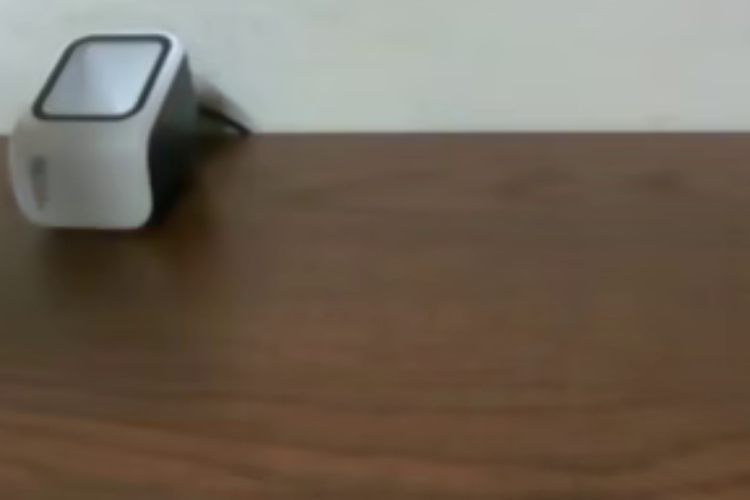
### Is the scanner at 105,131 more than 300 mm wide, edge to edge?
no

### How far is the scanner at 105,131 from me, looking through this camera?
47.1 cm

